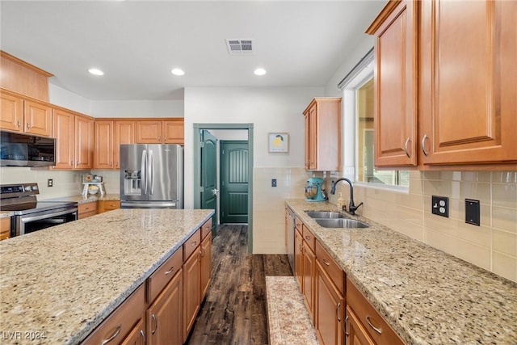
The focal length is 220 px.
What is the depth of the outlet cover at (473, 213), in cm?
102.8
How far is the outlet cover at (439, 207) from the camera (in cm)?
121.4
